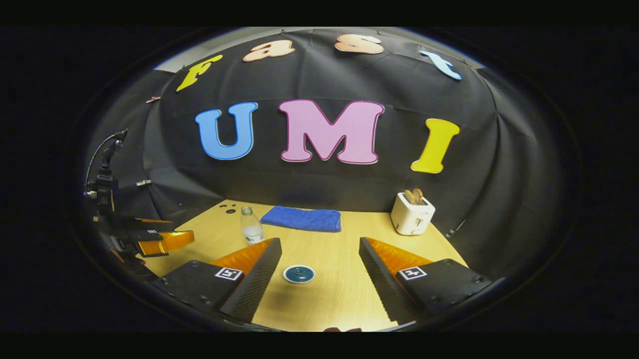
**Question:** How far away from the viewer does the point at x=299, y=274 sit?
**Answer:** Its depth is about 370 millimetres.

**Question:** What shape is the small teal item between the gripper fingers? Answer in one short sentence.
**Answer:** It is round.

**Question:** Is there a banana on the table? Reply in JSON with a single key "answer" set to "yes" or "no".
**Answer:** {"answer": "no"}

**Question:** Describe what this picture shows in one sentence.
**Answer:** A fisheye view past two gripper fingers shows a wooden table with a bottle, a blue folded cloth, a white toaster and a small round dish, in front of a black backdrop with colourful letters.

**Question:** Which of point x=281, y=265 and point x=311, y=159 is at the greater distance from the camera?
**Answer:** Point x=311, y=159, by depth.

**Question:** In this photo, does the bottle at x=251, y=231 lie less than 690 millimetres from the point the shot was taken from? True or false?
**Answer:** true

